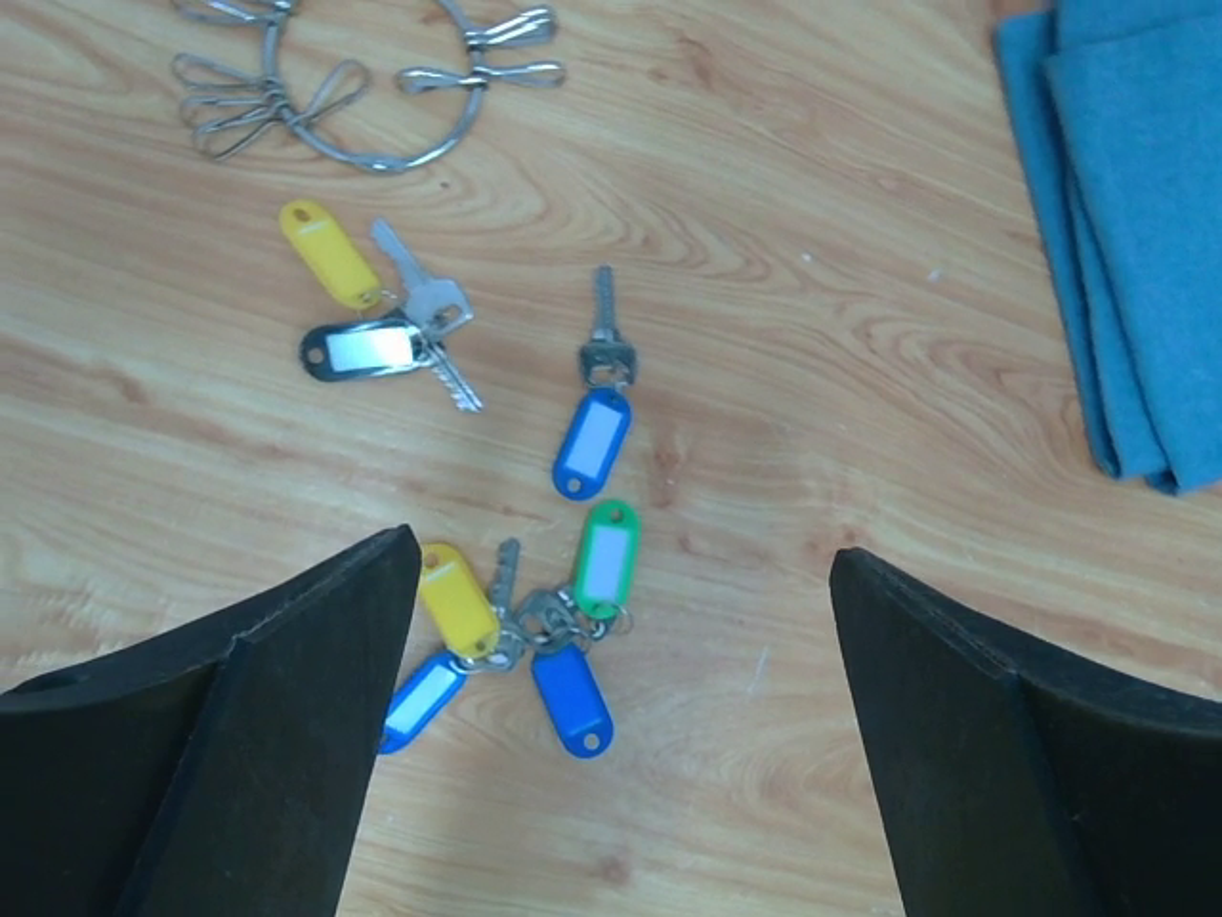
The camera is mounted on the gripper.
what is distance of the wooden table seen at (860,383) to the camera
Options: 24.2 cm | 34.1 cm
34.1 cm
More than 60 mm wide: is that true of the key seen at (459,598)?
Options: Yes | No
No
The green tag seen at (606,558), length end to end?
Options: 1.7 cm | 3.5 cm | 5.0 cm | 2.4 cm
5.0 cm
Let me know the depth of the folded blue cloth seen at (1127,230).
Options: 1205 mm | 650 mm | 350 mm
350 mm
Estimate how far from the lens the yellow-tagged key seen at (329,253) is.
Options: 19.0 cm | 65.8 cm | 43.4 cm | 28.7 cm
28.7 cm
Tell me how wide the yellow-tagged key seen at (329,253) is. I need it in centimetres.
1.9 cm
